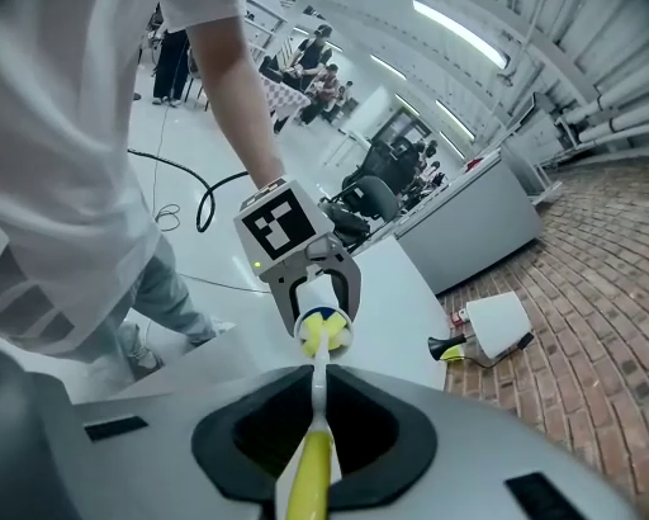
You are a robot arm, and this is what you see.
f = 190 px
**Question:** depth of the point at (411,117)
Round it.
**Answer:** Approximately 3.56 m

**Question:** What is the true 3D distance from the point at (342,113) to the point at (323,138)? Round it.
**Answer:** Approximately 0.88 m

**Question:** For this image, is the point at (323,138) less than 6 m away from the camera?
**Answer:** Yes

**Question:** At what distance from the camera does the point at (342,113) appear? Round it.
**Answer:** Approximately 3.89 m

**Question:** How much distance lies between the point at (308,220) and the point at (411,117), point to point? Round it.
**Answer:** Approximately 5.02 m

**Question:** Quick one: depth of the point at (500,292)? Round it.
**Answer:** Approximately 0.80 m

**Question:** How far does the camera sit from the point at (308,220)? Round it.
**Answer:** Approximately 0.17 m

